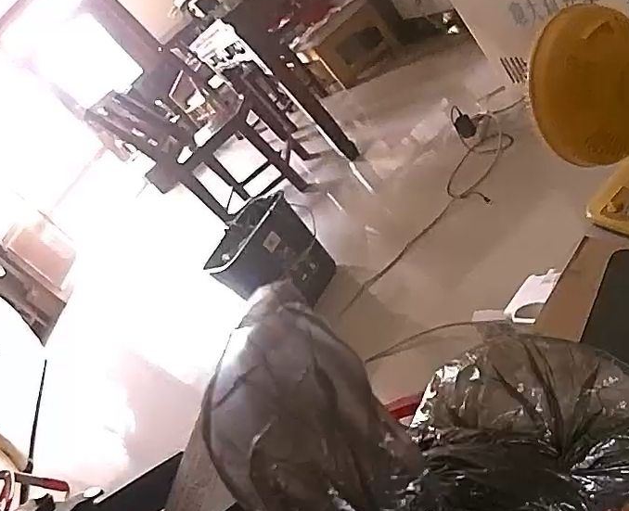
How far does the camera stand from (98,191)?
5.172 m

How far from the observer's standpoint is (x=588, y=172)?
4.164ft

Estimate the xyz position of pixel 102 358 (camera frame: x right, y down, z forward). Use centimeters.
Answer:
(-119.2, 48.7, 299.4)

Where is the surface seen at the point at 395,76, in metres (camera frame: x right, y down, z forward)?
(0.358, -0.926, 2.807)

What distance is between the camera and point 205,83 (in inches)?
137.67

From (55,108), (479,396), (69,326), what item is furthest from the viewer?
(55,108)

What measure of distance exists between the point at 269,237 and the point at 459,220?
20.48 inches

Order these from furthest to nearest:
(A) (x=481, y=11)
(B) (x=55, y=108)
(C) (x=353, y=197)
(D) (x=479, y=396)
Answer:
(B) (x=55, y=108) → (C) (x=353, y=197) → (A) (x=481, y=11) → (D) (x=479, y=396)

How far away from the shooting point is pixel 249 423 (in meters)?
0.089

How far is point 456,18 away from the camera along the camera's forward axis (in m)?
2.670

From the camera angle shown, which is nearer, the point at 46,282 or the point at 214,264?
the point at 214,264

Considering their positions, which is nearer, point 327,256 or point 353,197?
point 327,256

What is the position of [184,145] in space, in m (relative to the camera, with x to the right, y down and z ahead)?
(-0.624, -0.541, 2.628)

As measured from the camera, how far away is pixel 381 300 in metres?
1.465

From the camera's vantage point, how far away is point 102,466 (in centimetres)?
213.4

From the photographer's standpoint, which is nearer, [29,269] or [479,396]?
[479,396]

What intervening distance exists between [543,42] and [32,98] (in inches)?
203.58

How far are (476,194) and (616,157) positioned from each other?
53.8cm

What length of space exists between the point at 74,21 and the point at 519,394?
19.317ft

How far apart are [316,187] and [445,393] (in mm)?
2281

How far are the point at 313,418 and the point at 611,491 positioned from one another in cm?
5.8

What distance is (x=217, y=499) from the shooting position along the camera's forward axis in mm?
174

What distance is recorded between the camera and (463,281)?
1.299 metres
